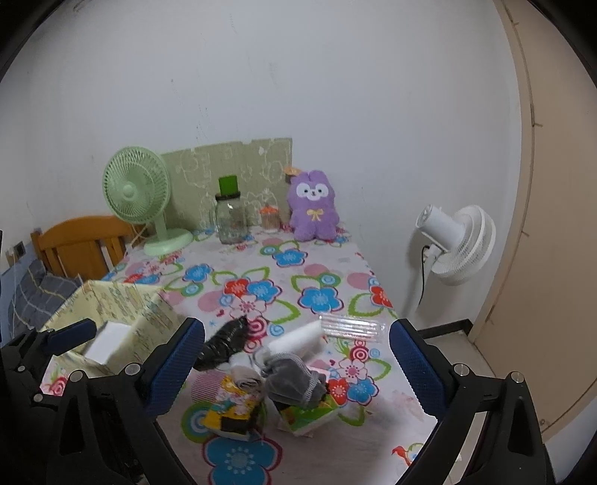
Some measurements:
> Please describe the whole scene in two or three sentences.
A table covered with a colourful floral cloth stands against a pale wall, with a green fan, a glass jar and a purple plush toy towards the back. A patterned open box and a cluster of small items, including colourful packets, lie nearer the camera. A white fan is on the right, and dark gripper jaws are visible in the foreground.
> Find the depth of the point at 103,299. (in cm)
29.5 cm
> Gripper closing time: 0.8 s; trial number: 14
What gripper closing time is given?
The gripper closing time is 0.8 s.
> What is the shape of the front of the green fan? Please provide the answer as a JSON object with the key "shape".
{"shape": "round"}
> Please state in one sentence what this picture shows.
The picture shows a table with a floral cover holding assorted household items, viewed between the dark jaws of a gripper.
